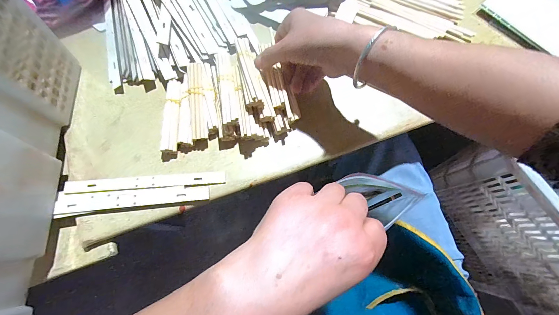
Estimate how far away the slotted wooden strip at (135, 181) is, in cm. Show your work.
Endpoints: (63, 187), (226, 176)
Physical span ~ 20.8 cm
Apparent span = sqrt((226 - 63)**2 + (187 - 176)**2) = 163 px
Focal length ~ 260 px
Depth = focal length * physical span / apparent span = 260 * 20.8 / 163 = 33.2 cm
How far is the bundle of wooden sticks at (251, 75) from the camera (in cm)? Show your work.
Endpoints: (244, 38), (257, 112)
Physical span ~ 9.7 cm
Apparent span = sqrt((257 - 244)**2 + (112 - 38)**2) = 75 px
Depth = focal length * physical span / apparent span = 260 * 9.7 / 75 = 33.6 cm
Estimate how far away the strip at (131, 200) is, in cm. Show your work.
Endpoints: (54, 204), (209, 196)
Physical span ~ 19.1 cm
Apparent span = sqrt((209 - 54)**2 + (204 - 196)**2) = 155 px
Depth = focal length * physical span / apparent span = 260 * 19.1 / 155 = 32.0 cm
